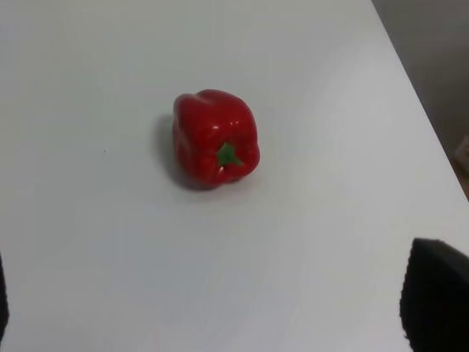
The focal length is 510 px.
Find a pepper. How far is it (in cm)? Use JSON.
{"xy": [216, 136], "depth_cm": 41.3}
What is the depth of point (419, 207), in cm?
43.9
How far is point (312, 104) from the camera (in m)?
0.52
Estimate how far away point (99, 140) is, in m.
0.48
